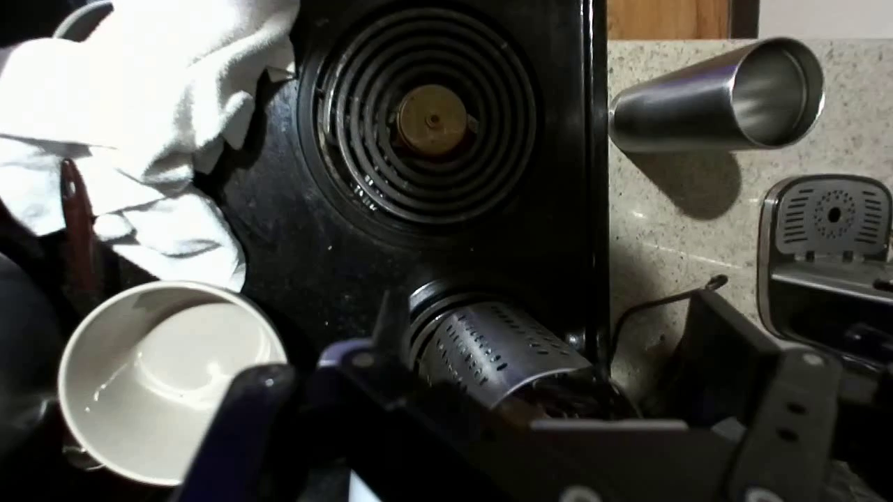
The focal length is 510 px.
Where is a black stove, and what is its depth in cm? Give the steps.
Location: (414, 176)
Edges: (209, 178), (606, 173)
Apparent size = sqrt((606 - 209)^2 + (178 - 173)^2) = 397 px
Actual size: about 36.1 cm
Distance from the camera = focal length * actual size / apparent size = 510 * 36.1 / 397 = 46.4 cm
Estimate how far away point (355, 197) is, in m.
0.46
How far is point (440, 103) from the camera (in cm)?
45.0
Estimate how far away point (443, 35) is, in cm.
44.9
